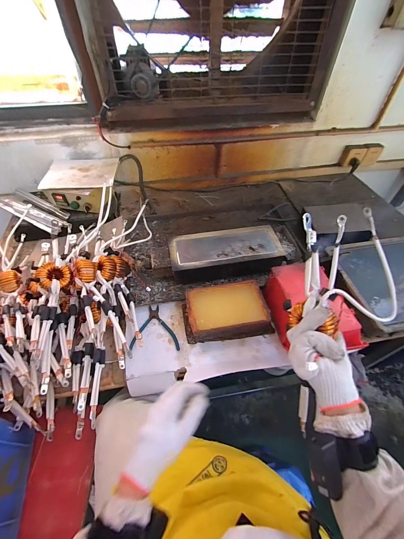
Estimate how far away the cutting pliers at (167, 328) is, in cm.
64.0
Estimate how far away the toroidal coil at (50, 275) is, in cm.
61.5
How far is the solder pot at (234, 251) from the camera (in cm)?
75.9
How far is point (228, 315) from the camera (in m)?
0.602
